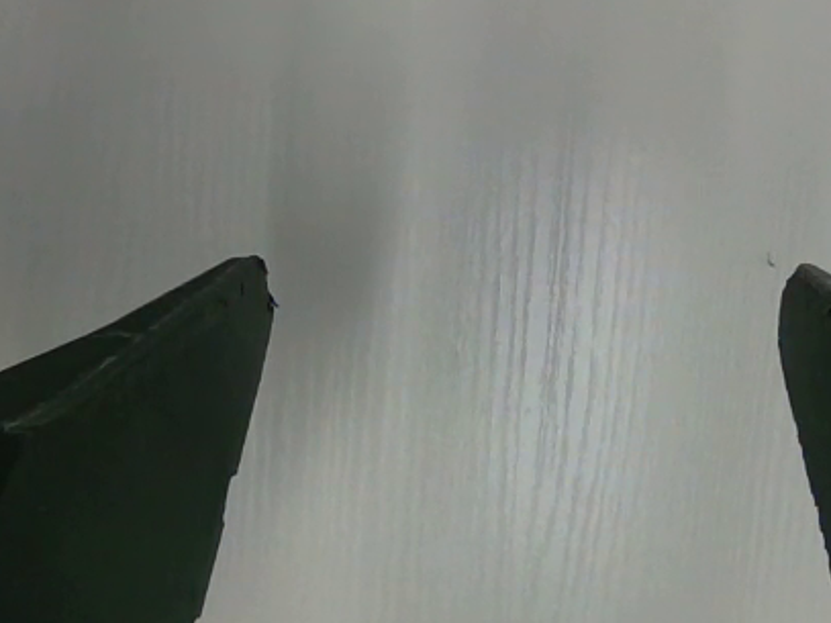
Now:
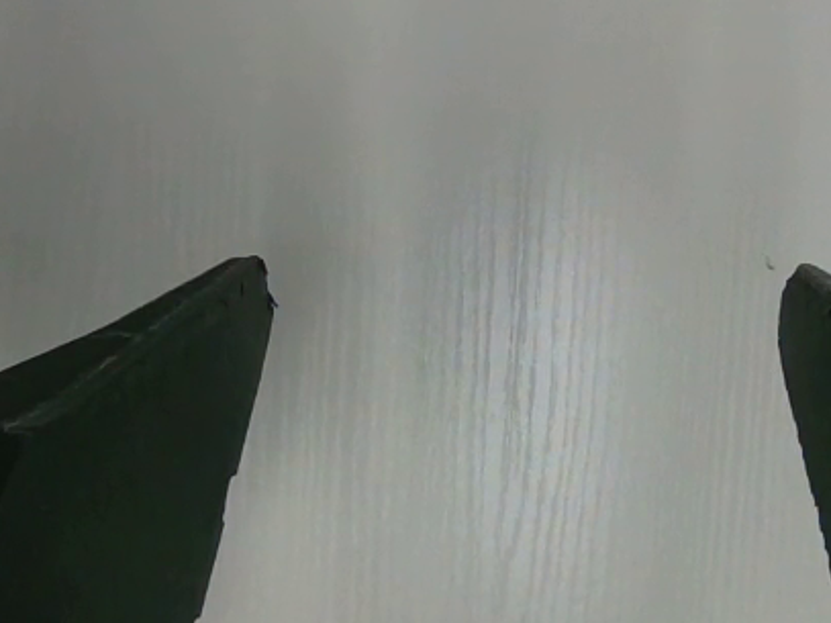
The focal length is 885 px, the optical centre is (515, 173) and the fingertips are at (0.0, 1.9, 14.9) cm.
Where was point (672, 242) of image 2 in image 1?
[718, 232]
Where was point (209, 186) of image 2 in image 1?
[233, 170]
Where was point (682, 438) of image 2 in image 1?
[725, 434]
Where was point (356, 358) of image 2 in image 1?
[384, 349]
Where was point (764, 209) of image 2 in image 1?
[812, 201]
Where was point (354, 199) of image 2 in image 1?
[383, 183]
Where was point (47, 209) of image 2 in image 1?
[66, 190]
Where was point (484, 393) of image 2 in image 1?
[520, 385]
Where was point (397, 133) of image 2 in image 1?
[431, 113]
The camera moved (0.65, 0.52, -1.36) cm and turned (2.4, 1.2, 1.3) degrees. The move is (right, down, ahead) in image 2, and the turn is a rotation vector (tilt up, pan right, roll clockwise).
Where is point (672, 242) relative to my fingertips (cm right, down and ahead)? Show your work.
Match in image 1: (718, 232)
Lens distortion: small
Corrected for the turn = (718, 232) rotated by (-2.4, -1.2, -1.3) degrees = (701, 265)
Disparity in x = 701 - 672 = 29 px
Pixels from centre = 701 - 515 = 186 px
Depth = (focal length × move right - pixels from centre × move ahead) / disparity = (885 × 0.65 - 186 × (-1.36)) / 29 = (575.25 - (-252.96)) / 29 = 828.21 / 29 = 28.6 cm
Right of the camera = (x - centre x) × depth / focal length = (672 - 515) × 28.6 / 885 = 5.1 cm
Down from the camera = (y - centre y) × depth / focal length = (242 - 173) × 28.6 / 885 = 2.2 cm
From the fingertips = (right, down, depth) - fingertips = (5.1, 2.2, 28.6) - (0.0, 1.9, 14.9) = (5.1, 0.3, 13.7) cm
Would the fingertips close on that exact spot? no
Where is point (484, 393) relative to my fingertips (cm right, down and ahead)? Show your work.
Match in image 1: (520, 385)
Lens distortion: small
Corrected for the turn = (520, 385) rotated by (-2.4, -1.2, -1.3) degrees = (507, 425)
Disparity in y = 425 - 393 = 32 px
Pixels from centre = 425 - 173 = 252 px
Depth = (focal length × move down - pixels from centre × move ahead) / disparity = (885 × 0.52 - 252 × (-1.36)) / 32 = (460.2 - (-342.72)) / 32 = 802.92 / 32 = 25.1 cm
Right of the camera = (x - centre x) × depth / focal length = (484 - 515) × 25.1 / 885 = -0.9 cm
Down from the camera = (y - centre y) × depth / focal length = (393 - 173) × 25.1 / 885 = 6.2 cm
From the fingertips = (right, down, depth) - fingertips = (-0.9, 6.2, 25.1) - (0.0, 1.9, 14.9) = (-0.9, 4.3, 10.2) cm
Would the fingertips close on that exact spot? no
